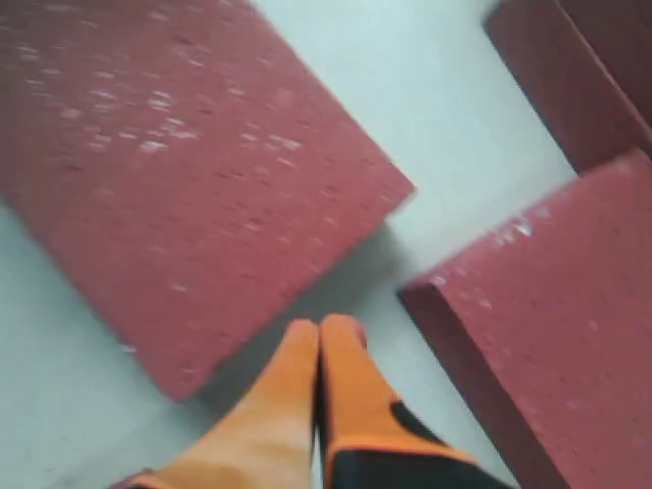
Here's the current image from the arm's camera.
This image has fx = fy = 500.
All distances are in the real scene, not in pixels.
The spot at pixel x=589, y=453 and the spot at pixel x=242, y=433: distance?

~16.8 centimetres

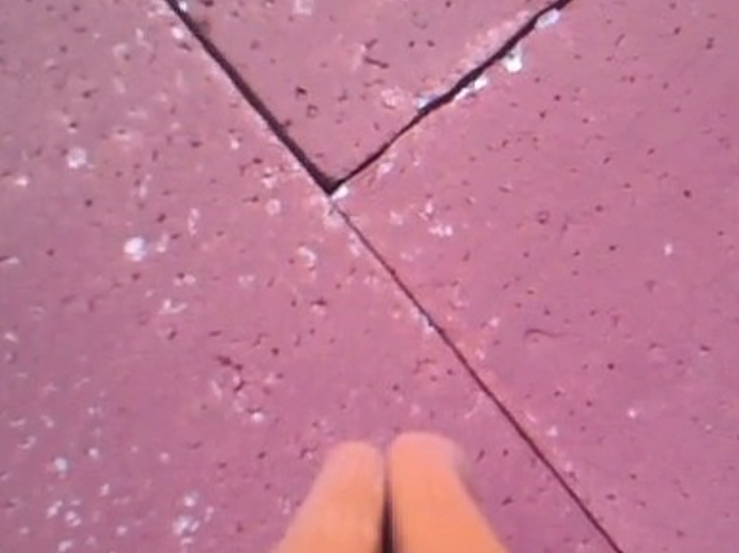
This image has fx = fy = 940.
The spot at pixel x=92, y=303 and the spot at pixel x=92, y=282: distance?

~0.4 centimetres

